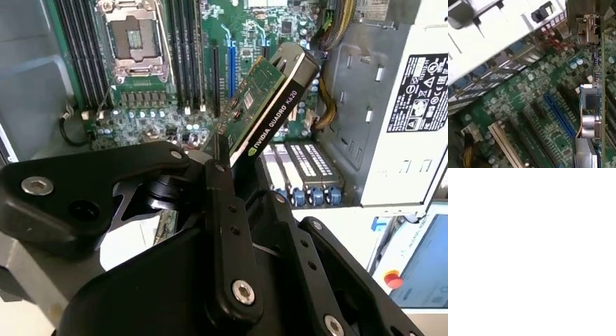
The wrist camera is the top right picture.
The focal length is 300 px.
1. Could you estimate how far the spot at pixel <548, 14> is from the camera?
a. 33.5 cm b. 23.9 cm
b
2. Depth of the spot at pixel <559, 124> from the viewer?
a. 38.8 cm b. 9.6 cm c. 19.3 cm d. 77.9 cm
a
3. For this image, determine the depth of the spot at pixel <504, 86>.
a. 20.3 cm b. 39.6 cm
b
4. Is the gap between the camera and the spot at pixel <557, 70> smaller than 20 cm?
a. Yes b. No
b
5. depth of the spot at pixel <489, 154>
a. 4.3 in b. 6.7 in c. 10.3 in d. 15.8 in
d
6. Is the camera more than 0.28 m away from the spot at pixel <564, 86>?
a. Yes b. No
a
